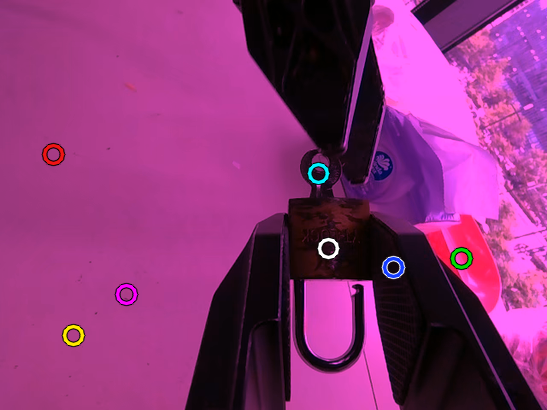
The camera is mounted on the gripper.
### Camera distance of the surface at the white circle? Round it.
4 inches

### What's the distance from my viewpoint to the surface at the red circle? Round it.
7 inches

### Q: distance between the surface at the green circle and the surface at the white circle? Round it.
12 inches

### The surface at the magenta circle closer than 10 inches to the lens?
Yes

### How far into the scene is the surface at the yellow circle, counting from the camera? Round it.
6 inches

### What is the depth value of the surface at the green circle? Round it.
14 inches

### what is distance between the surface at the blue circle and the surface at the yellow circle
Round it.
5 inches

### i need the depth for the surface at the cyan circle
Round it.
4 inches

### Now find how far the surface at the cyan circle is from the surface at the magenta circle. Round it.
4 inches

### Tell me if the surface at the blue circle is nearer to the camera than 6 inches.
Yes

